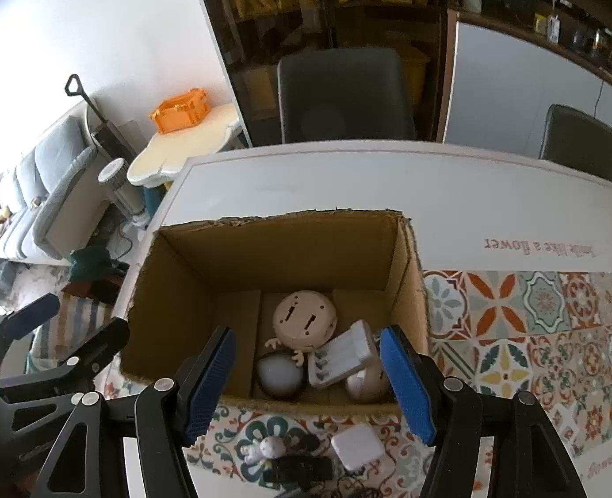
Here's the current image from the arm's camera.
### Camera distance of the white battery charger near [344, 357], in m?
0.253m

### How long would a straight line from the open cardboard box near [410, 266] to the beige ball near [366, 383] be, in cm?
12.5cm

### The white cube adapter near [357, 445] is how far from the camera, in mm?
211mm

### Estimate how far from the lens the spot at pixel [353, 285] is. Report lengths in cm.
31.2cm

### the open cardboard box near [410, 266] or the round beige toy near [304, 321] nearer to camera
the open cardboard box

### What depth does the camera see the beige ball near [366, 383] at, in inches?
9.2in

